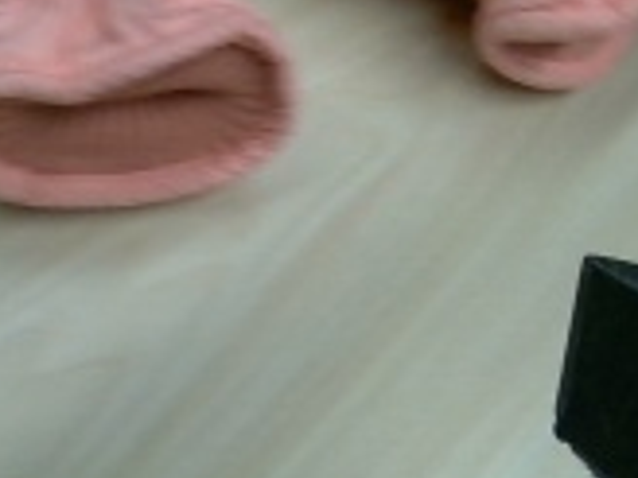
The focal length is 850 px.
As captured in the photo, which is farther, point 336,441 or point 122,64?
point 336,441

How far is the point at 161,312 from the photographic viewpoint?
0.750 ft

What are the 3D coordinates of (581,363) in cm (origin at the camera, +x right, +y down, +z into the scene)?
(2.7, 1.3, 9.6)

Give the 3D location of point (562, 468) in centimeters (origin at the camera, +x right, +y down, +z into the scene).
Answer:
(6.4, 6.3, 24.5)

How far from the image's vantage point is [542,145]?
0.30m

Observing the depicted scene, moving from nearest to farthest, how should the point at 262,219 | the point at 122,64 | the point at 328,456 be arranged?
the point at 122,64
the point at 328,456
the point at 262,219

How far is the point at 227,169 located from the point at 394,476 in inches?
3.73

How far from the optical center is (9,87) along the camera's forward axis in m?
0.19

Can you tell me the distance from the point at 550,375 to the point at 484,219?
52 mm

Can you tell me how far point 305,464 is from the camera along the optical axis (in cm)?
22.2

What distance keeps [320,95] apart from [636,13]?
0.10 m

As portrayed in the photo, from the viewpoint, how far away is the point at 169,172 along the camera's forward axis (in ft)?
0.78

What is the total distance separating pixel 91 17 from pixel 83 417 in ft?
0.34

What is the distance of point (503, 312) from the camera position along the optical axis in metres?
0.26

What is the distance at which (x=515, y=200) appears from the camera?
0.28m

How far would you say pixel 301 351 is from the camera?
0.24 metres

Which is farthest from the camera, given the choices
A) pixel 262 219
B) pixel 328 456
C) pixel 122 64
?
pixel 262 219

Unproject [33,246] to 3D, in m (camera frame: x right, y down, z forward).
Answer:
(-0.080, 0.002, 0.226)

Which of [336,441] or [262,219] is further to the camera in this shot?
[262,219]

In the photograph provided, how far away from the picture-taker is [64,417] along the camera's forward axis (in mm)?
207

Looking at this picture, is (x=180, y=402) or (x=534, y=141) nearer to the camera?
(x=180, y=402)

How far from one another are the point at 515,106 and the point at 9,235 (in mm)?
177

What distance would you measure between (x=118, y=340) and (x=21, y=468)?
0.04 metres
